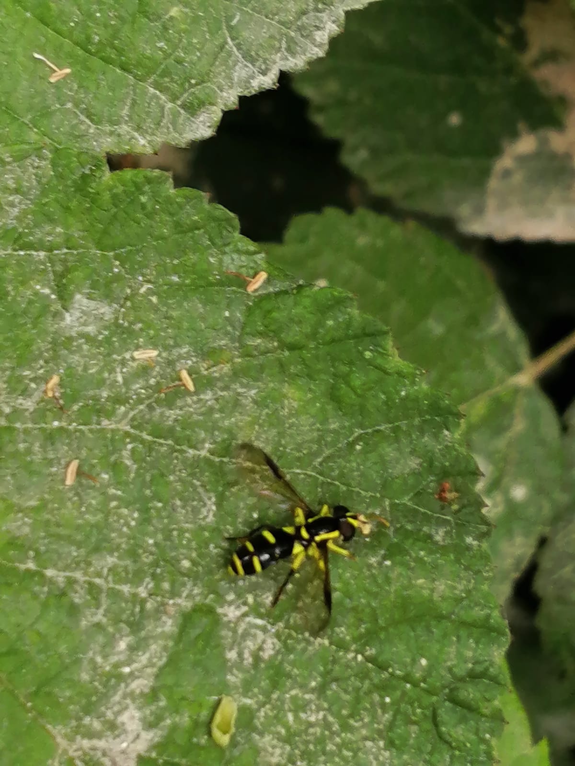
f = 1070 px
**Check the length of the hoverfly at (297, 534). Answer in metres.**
0.015

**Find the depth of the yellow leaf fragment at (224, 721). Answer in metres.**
0.084

